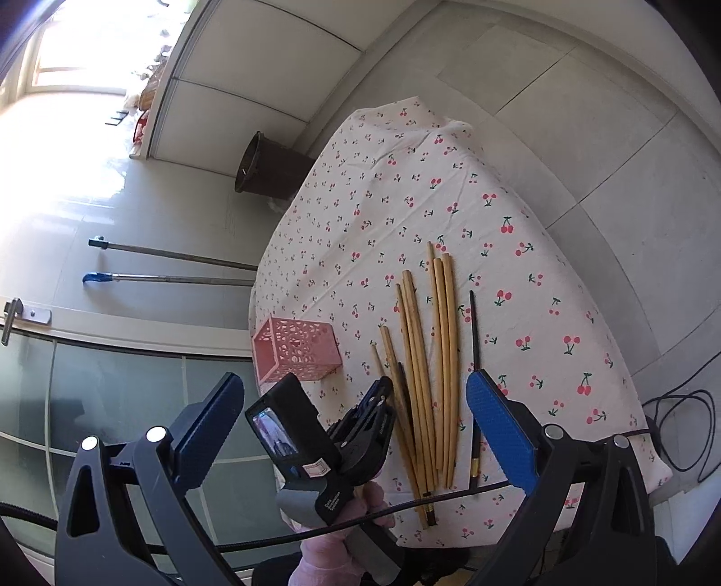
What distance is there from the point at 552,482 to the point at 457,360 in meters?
0.21

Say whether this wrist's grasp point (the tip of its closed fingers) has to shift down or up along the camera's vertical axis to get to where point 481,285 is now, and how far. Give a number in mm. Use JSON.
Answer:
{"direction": "up", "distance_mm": 48}

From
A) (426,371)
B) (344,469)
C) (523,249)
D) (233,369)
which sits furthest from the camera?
(233,369)

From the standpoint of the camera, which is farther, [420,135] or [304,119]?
[304,119]

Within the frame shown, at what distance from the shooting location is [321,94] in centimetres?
92.3

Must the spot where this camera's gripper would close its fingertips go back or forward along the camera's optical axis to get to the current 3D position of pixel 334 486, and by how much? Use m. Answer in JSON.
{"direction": "forward", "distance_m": 0.040}

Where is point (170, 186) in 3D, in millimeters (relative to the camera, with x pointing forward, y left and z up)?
(902, 772, 465)

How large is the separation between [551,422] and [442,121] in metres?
0.43

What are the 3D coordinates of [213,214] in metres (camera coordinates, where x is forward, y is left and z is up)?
(0.981, 0.573, 0.335)

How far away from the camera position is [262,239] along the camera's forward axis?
1.07 m

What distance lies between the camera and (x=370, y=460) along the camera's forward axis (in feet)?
0.59

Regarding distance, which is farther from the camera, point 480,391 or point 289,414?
point 289,414

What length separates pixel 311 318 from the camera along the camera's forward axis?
46.2 cm

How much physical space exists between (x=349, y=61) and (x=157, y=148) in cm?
89.8

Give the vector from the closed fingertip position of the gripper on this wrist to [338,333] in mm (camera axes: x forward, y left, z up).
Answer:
(270, 26, -14)

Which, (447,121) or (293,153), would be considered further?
(293,153)

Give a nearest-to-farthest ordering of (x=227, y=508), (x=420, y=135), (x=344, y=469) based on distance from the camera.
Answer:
(x=344, y=469)
(x=420, y=135)
(x=227, y=508)

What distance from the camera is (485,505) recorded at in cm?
18.8

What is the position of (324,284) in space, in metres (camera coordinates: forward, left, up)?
(0.441, 0.050, 0.022)

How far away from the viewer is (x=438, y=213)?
11.21 inches

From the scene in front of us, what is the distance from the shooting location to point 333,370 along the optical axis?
394 mm

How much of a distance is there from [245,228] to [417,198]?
0.92 meters

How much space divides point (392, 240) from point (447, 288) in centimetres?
10.7

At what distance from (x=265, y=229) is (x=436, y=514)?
113.3 centimetres

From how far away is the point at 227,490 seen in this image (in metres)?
0.46

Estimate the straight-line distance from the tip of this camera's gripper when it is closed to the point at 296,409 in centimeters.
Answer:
9.5

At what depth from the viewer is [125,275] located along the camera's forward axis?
1.942 ft
